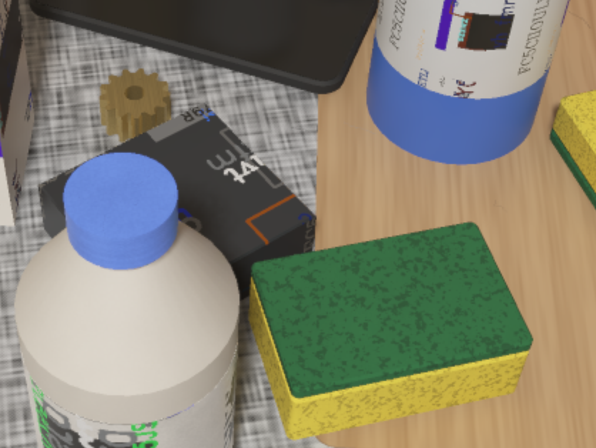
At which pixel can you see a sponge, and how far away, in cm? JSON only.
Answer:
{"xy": [385, 328], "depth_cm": 45.3}

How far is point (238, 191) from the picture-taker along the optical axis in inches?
19.66

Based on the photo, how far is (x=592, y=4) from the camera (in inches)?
24.71

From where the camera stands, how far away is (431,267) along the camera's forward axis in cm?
47.2

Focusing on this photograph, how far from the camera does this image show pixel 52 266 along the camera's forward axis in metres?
0.350

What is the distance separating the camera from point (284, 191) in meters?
0.501

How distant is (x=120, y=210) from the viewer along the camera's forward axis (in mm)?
328

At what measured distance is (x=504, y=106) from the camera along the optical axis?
0.531 meters

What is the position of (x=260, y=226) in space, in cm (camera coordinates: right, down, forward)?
(-1.5, 0.1, 48.9)

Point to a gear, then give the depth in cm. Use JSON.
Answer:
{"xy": [134, 103], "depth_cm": 54.5}

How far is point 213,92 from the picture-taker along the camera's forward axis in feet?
1.887

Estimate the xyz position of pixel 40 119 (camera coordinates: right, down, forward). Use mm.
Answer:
(-114, -47, 558)

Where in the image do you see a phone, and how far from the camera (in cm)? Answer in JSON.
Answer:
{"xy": [207, 3], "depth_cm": 59.9}
